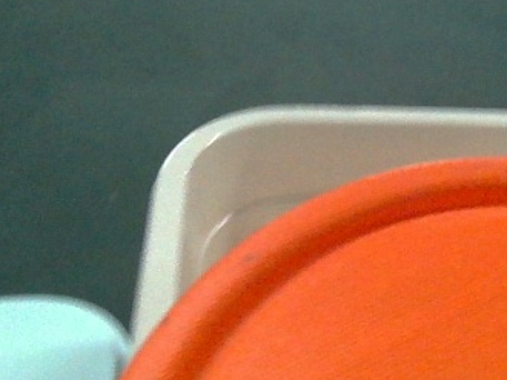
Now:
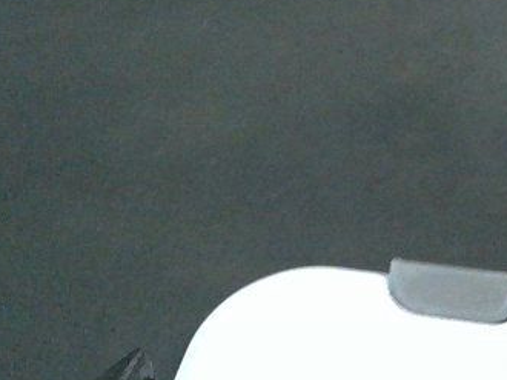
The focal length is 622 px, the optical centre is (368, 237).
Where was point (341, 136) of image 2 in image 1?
out of view
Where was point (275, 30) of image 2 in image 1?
out of view
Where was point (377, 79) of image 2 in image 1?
out of view
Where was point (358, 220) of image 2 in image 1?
out of view
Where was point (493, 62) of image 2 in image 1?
[58, 104]
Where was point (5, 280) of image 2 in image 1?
out of view
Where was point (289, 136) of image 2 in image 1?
out of view
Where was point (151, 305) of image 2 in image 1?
out of view
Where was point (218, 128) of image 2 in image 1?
out of view
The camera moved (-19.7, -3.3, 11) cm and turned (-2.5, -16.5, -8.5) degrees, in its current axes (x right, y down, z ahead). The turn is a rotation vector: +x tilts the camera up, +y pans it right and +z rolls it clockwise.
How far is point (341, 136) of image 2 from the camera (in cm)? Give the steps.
Same point in image 1: out of view, so can't triangulate
Estimated depth ≈ 43.3 cm
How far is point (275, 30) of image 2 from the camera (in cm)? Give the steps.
Same point in image 1: out of view, so can't triangulate
Estimated depth ≈ 54.2 cm
